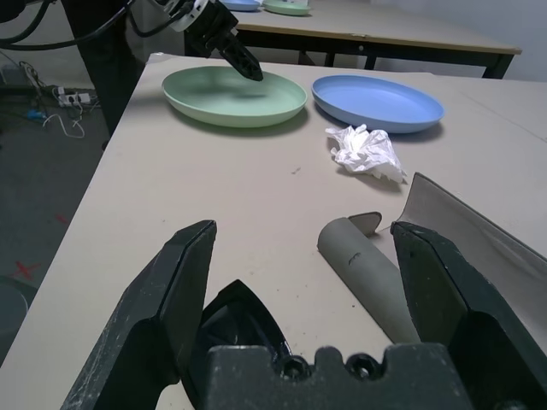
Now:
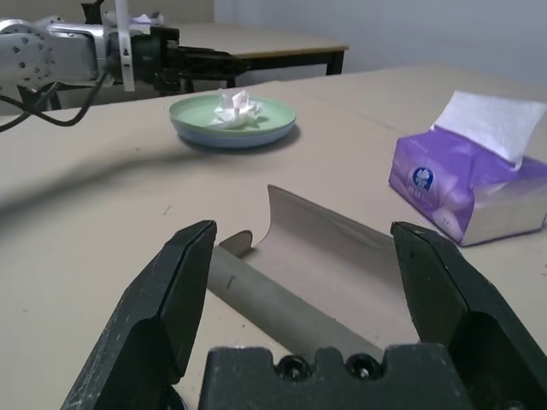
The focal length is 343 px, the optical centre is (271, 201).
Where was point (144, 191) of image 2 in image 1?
[277, 150]
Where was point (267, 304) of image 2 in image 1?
[389, 292]
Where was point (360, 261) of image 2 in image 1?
[503, 283]
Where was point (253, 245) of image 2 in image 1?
[378, 230]
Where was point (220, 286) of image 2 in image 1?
[340, 261]
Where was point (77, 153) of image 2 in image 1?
[223, 101]
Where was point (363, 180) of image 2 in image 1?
[515, 199]
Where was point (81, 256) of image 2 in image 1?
[213, 192]
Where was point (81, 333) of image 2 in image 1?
hidden
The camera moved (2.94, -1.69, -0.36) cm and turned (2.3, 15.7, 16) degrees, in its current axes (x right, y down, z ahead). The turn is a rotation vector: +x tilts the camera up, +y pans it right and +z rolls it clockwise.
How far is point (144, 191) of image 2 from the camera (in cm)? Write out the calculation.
Match in image 1: (277, 150)
Lens distortion: small
Without the rotation = (277, 150) rotated by (-2.3, -15.7, -16) degrees = (169, 176)
Shift in x = 169 - 144 = 25 px
Pixels from centre = 169 - 271 = -102 px
Depth = (focal length * move right - pixels from centre * move ahead) / shift = (343 * 2.94 - (-102) * (-0.36)) / 25 = (1008.42 - 36.72) / 25 = 971.7 / 25 = 38.9 cm
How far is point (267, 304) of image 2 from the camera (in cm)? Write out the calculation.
Match in image 1: (389, 292)
Lens distortion: small
Without the rotation = (389, 292) rotated by (-2.3, -15.7, -16) degrees = (313, 279)
Shift in x = 313 - 267 = 46 px
Pixels from centre = 313 - 271 = 42 px
Depth = (focal length * move right - pixels from centre * move ahead) / shift = (343 * 2.94 - 42 * (-0.36)) / 46 = (1008.42 - (-15.12)) / 46 = 1023.54 / 46 = 22.3 cm
